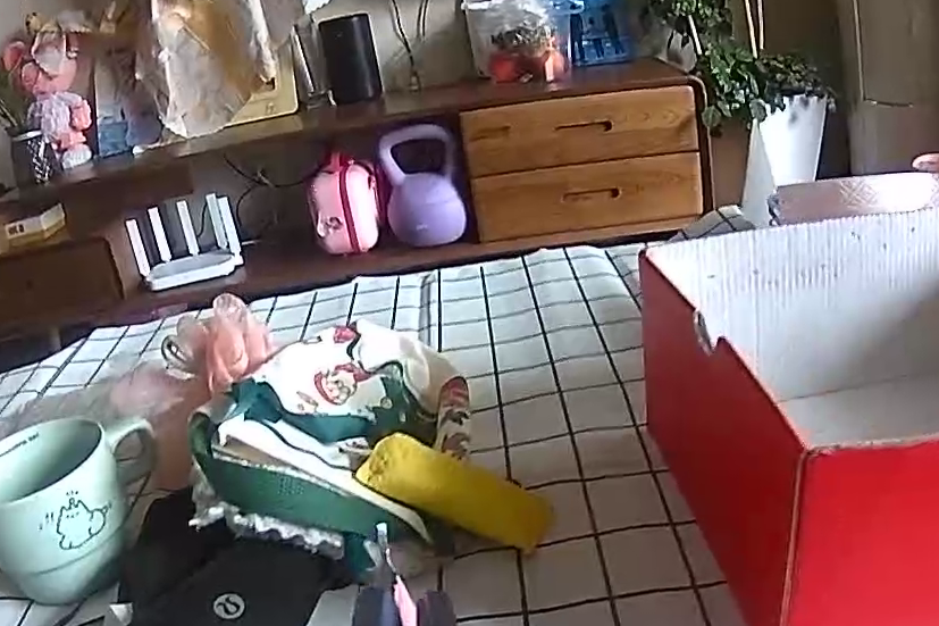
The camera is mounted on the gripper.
Prompt: Tell which is farther away: the yellow pouch at x=457, y=489 or the black pouch at x=220, y=602.
Options: the black pouch | the yellow pouch
Response: the yellow pouch

Prompt: How long is the yellow pouch at x=457, y=489, measured along its longest visible side?
Options: 10 cm | 6 cm
Response: 10 cm

Prompt: What is the depth value of the open red cardboard box?
Options: 89 cm | 170 cm | 24 cm | 47 cm
Response: 24 cm

